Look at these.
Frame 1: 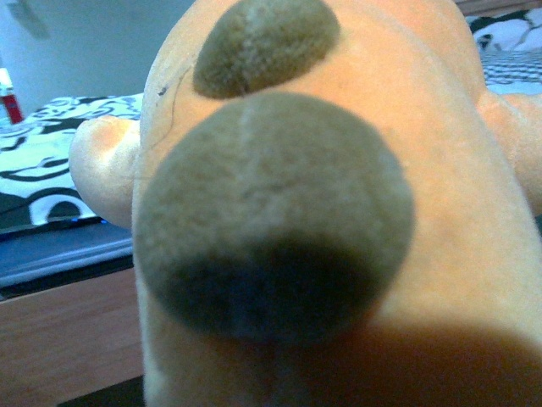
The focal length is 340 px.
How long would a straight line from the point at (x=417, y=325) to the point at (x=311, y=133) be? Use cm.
3.9 centimeters.

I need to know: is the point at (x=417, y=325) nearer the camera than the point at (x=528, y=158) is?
Yes.

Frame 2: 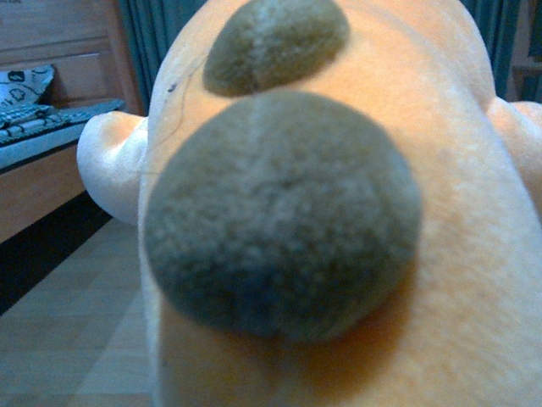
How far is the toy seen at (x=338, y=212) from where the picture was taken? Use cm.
5.7 centimeters.

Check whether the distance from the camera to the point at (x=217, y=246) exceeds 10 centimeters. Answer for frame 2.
No.

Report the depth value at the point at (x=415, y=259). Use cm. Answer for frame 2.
6.2 centimeters.

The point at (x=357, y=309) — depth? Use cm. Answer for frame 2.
6.1 centimeters.

